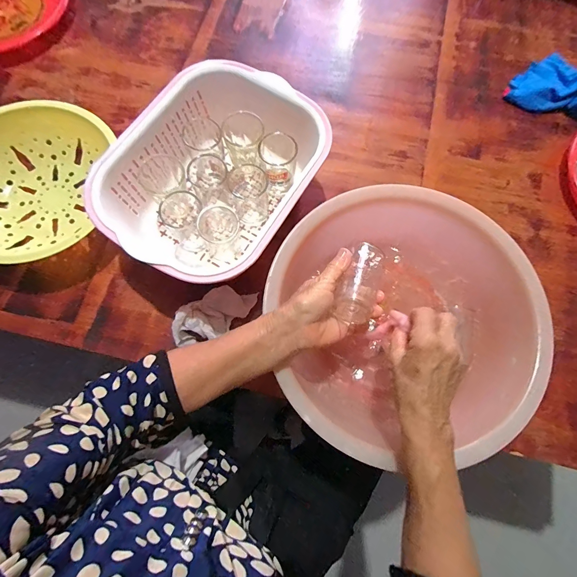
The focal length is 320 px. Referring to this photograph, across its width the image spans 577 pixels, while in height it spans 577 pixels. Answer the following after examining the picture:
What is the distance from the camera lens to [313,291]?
1.109 feet

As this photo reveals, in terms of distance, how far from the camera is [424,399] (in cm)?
29.6

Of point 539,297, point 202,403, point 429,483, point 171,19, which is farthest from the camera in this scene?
point 171,19

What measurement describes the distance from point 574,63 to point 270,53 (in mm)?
579

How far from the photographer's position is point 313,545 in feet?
1.562

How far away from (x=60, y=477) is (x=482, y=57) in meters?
0.888

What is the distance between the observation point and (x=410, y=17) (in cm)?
65.2

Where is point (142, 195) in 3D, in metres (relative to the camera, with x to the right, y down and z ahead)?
(-0.212, -0.135, 0.470)

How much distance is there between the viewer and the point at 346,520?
0.492 m

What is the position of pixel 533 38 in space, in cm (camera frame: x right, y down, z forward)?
(48.9, -49.8, 64.6)

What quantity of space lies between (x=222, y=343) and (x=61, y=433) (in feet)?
0.484

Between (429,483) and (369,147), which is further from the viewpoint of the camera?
(369,147)

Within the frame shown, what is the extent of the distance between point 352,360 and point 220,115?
42.1 centimetres

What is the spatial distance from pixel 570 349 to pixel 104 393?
0.614 m

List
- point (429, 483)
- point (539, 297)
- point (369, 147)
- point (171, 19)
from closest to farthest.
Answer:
point (429, 483), point (539, 297), point (369, 147), point (171, 19)

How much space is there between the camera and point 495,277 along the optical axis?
17.10 inches

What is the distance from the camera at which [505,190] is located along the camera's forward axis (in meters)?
0.546

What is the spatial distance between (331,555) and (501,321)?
0.409 meters

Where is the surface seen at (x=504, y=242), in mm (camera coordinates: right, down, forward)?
(270, -58, 405)

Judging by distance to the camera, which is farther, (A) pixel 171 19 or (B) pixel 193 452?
(A) pixel 171 19

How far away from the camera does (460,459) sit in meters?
0.335

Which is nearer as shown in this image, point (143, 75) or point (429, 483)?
point (429, 483)

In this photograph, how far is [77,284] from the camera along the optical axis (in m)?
0.480
